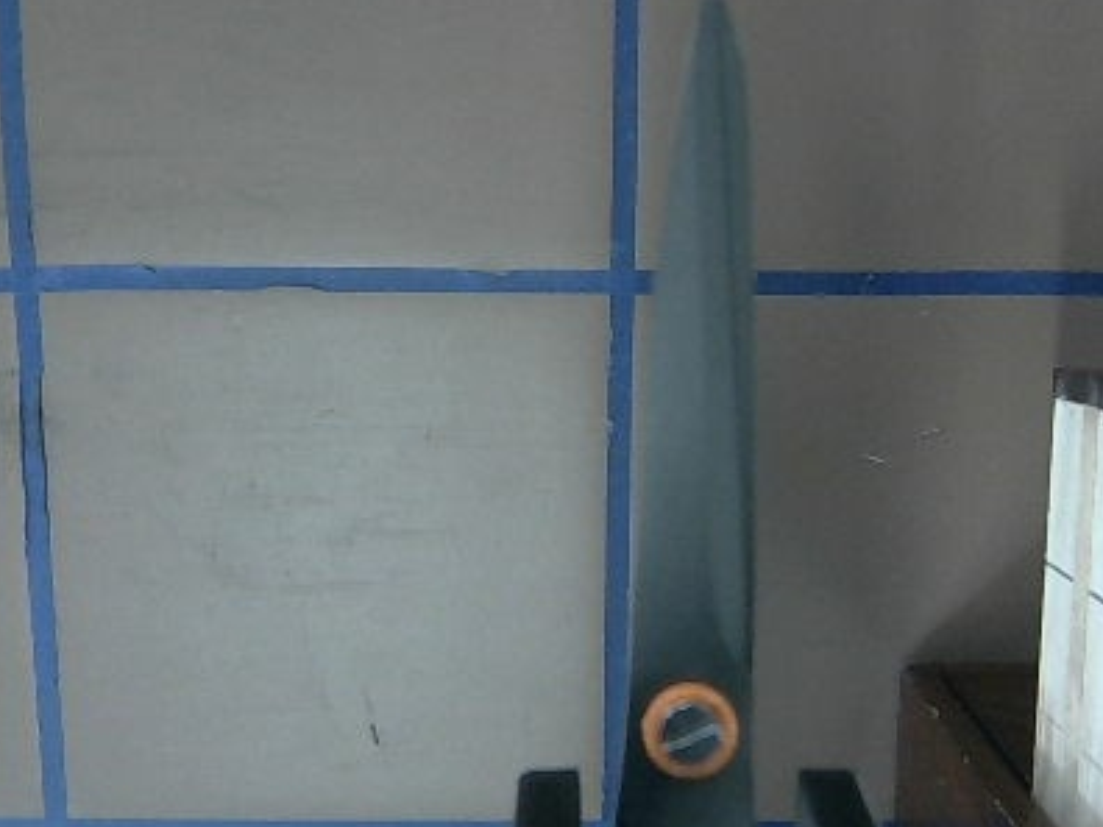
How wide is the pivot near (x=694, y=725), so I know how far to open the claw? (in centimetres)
I'd estimate 1.1 centimetres.
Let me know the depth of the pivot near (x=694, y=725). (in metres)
I'd estimate 0.141 metres.
